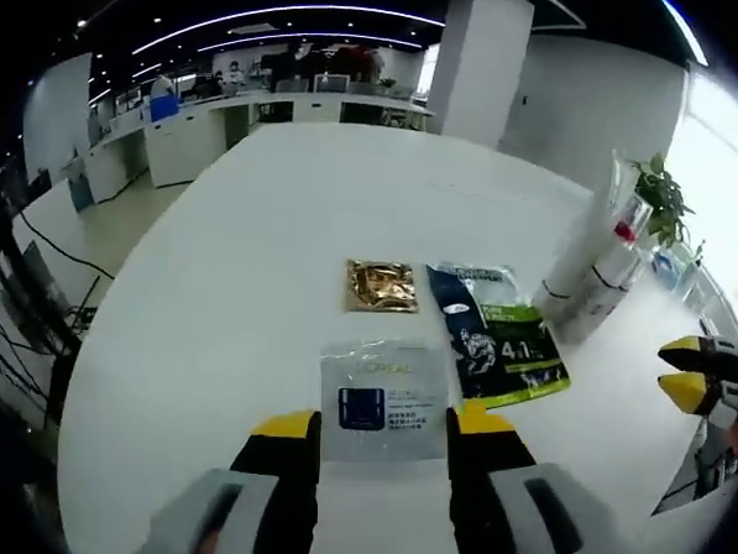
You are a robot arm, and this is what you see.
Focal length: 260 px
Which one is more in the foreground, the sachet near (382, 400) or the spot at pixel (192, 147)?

The sachet near (382, 400).

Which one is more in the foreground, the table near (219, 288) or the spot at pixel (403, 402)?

The spot at pixel (403, 402).

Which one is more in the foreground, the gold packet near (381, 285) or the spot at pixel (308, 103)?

The gold packet near (381, 285).

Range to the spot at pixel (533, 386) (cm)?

16.9 cm.

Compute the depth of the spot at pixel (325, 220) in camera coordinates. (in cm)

31.1 cm.

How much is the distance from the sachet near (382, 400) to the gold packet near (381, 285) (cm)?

14.1 cm.

